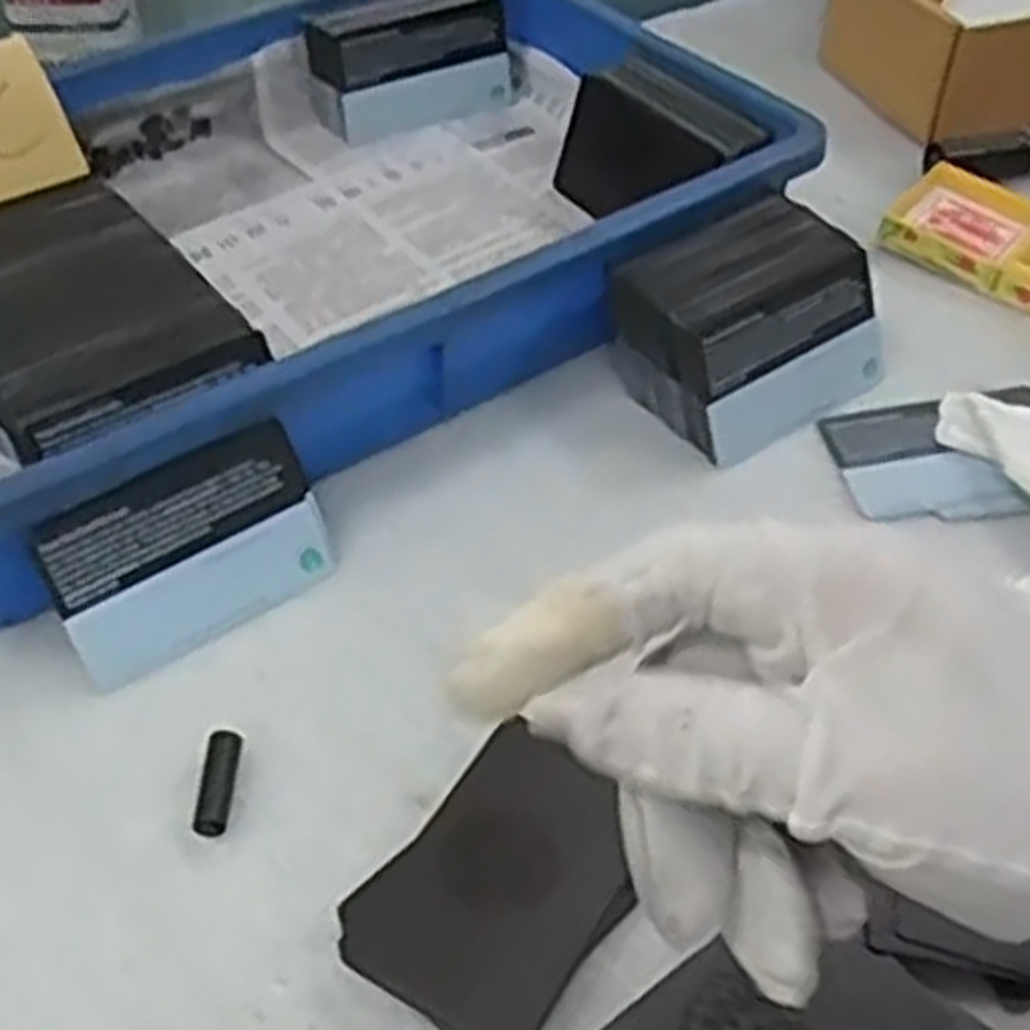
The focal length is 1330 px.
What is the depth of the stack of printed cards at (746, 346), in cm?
49.7
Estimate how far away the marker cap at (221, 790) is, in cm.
38.1
